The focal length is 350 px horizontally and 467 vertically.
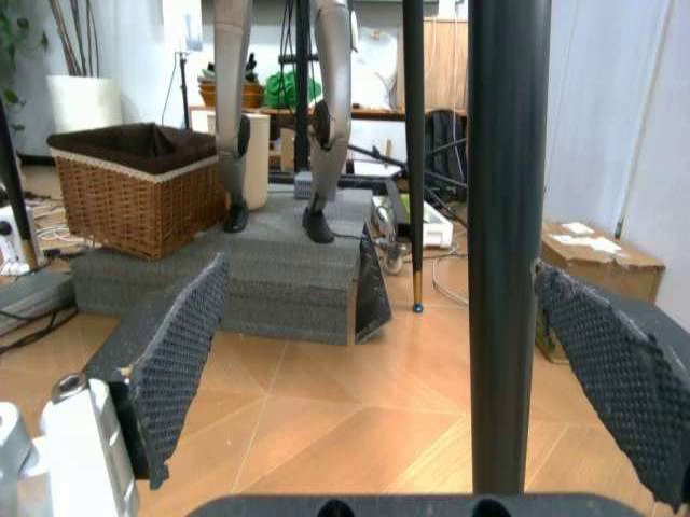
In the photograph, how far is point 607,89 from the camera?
951 millimetres

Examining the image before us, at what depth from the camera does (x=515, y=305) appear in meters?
0.23

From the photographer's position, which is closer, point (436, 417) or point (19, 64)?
point (436, 417)

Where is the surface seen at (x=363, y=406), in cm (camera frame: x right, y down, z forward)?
(4.1, 21.8, 68.4)

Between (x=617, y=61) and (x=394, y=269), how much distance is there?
2.453 ft

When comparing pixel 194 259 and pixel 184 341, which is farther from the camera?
pixel 194 259

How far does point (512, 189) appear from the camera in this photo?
217 mm

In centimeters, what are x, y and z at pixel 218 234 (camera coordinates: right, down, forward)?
(-40.6, -6.1, 112.8)

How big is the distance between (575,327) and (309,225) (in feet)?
3.44

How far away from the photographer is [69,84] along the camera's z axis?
6.999 feet

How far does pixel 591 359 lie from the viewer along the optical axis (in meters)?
0.10

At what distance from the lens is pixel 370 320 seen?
0.86 metres

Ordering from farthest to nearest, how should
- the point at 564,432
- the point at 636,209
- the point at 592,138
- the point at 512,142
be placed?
the point at 592,138 → the point at 636,209 → the point at 564,432 → the point at 512,142

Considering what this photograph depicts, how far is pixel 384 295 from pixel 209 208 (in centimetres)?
63.7

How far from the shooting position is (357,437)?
62.0 centimetres

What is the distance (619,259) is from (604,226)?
21.5 centimetres

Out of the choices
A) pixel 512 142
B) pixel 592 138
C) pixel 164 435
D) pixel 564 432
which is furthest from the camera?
pixel 592 138

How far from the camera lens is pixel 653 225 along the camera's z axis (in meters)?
0.78

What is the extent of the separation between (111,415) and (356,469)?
55.0 cm

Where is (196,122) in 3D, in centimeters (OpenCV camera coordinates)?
(-93.5, -65.5, 220.6)

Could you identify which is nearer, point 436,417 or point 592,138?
point 436,417

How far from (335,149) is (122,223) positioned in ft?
1.96

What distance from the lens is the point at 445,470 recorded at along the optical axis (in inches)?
22.11
